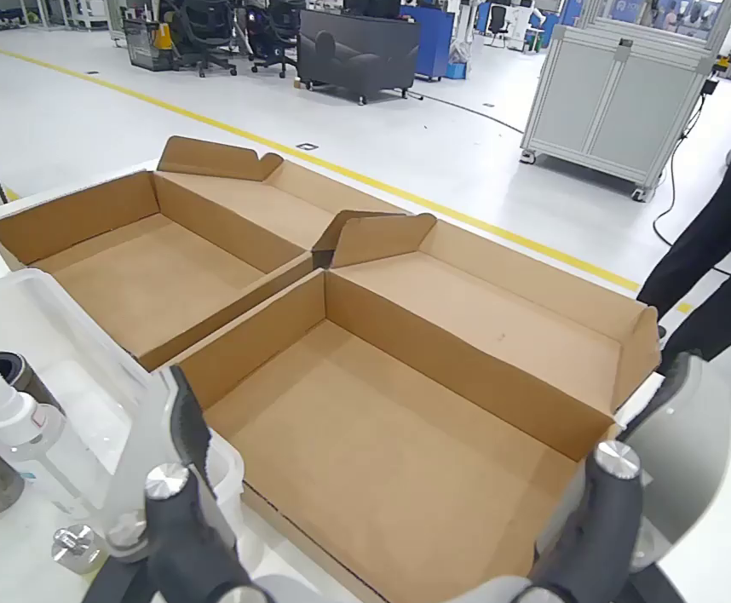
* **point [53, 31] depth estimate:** 4.852 meters.
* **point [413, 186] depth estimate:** 2.125 meters.
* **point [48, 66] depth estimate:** 3.495 meters.
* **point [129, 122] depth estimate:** 2.565 meters.
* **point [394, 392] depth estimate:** 0.405 meters.
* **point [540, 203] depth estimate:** 2.096 meters.
